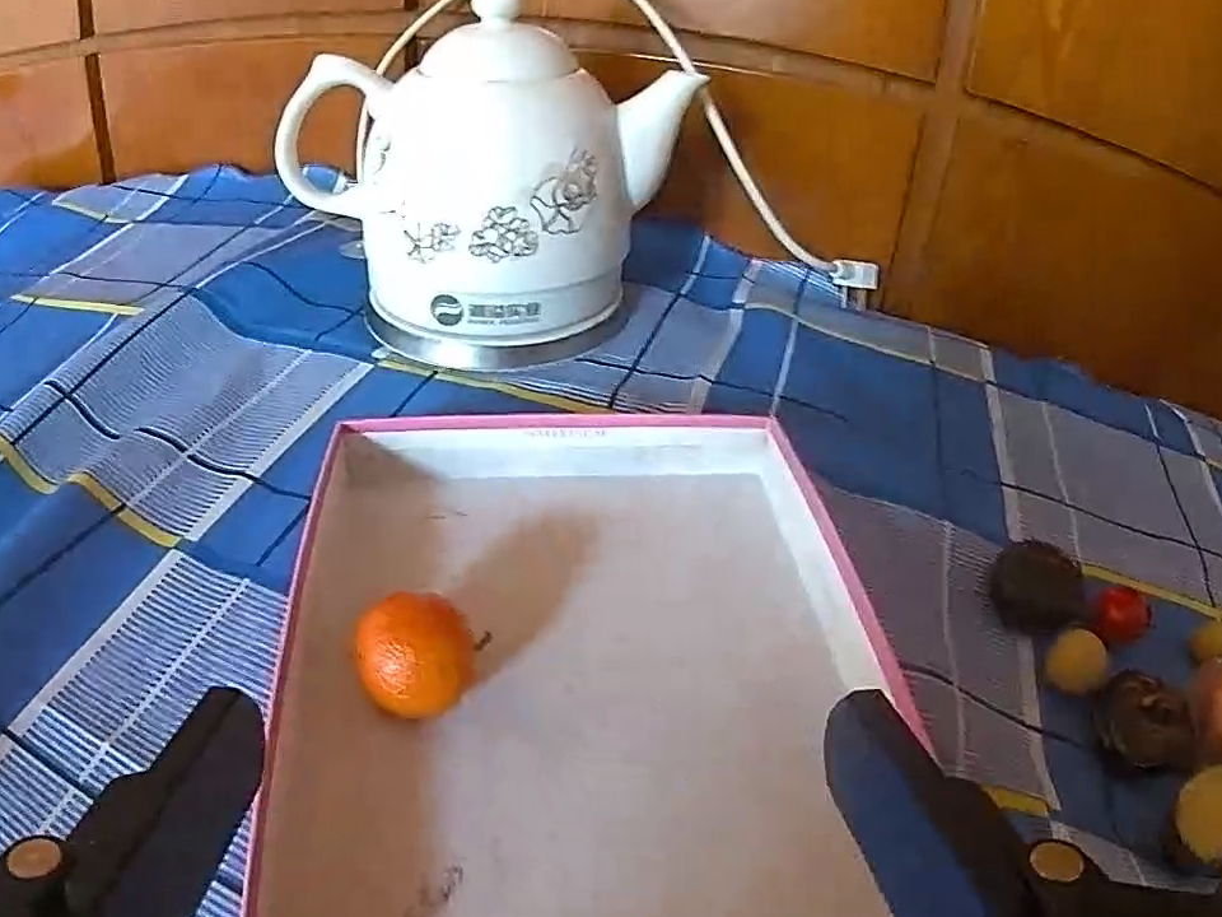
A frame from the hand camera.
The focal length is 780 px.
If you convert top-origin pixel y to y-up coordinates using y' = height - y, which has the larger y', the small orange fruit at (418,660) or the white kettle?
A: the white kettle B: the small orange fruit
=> A
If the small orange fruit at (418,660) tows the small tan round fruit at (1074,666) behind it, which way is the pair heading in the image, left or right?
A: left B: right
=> A
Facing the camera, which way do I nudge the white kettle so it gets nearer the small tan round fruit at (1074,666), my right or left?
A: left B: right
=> A
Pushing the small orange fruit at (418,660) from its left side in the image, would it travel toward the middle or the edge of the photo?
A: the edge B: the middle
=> B
